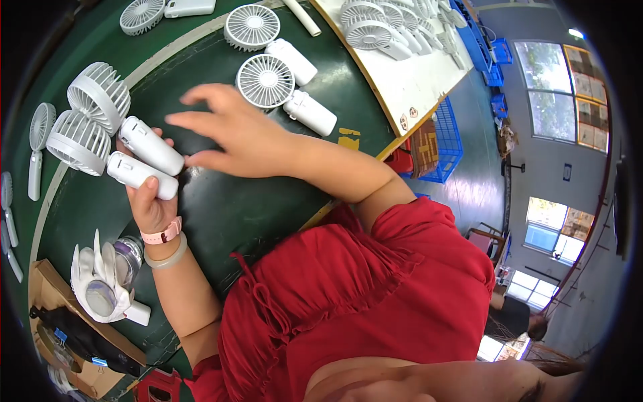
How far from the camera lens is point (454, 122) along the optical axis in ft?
3.595

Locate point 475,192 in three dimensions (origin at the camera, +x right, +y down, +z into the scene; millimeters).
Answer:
(2111, -203, 2105)

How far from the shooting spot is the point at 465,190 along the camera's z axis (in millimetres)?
1993

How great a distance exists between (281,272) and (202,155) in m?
0.153

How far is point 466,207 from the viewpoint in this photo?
207.0cm

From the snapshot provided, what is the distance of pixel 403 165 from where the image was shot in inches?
34.19

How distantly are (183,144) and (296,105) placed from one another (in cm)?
18.5

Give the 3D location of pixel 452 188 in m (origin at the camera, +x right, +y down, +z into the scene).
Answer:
(1.465, -0.207, 1.834)

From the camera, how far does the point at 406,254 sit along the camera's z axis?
0.641 feet

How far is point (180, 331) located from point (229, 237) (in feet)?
0.621

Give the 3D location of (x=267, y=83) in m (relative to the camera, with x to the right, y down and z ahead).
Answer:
(-0.068, -0.178, 0.250)

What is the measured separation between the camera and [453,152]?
4.134ft

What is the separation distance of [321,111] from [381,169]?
13.7 centimetres

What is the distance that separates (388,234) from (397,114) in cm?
30.6

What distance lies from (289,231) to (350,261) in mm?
182

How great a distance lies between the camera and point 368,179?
0.297 meters

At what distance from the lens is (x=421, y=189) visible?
1.473 m

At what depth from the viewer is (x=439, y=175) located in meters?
1.128
